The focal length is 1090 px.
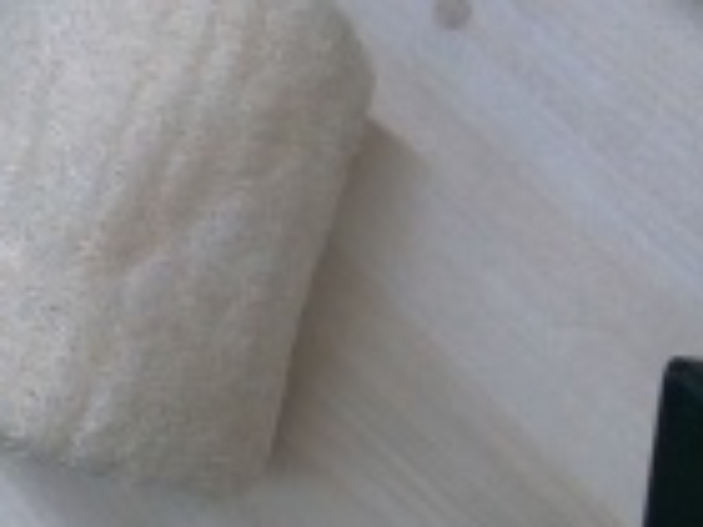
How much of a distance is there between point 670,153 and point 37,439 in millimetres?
108

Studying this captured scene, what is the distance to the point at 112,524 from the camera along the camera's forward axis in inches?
7.64

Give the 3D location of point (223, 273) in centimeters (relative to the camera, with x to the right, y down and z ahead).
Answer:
(-1.8, 0.1, 14.8)

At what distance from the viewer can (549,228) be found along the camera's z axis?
184mm

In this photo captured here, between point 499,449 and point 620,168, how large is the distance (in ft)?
0.16

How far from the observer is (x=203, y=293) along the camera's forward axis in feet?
0.48

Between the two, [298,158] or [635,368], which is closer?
[298,158]

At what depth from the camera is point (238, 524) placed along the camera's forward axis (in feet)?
0.62

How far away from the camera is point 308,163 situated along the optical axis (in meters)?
0.15

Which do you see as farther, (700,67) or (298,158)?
(700,67)

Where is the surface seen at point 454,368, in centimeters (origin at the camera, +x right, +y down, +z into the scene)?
(1.6, 1.8, 18.4)

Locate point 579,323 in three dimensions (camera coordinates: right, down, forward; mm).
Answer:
(35, 10, 180)

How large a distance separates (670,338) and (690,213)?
0.78 inches

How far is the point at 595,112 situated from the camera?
18.5 centimetres

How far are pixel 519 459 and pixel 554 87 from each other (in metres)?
0.06

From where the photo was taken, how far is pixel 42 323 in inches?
5.35

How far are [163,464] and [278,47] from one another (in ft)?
0.19

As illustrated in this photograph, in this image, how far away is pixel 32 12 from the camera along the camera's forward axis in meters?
0.15

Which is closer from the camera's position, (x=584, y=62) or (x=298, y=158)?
(x=298, y=158)

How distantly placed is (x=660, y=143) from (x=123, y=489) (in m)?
0.11

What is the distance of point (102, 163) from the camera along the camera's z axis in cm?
14.1
